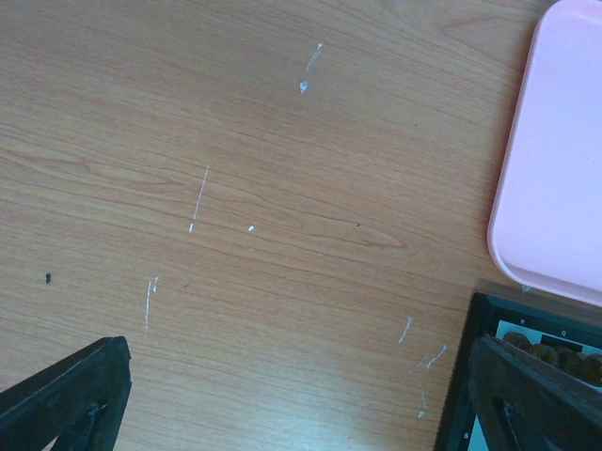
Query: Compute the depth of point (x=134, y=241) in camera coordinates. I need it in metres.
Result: roughly 0.241 metres
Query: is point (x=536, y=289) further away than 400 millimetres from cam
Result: no
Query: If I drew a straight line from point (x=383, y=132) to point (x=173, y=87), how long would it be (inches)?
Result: roughly 5.9 inches
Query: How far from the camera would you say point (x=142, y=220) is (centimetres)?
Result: roughly 24.3 centimetres
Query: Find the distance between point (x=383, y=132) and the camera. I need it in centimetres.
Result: roughly 26.3 centimetres
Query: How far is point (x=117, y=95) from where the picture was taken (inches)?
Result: roughly 9.7 inches
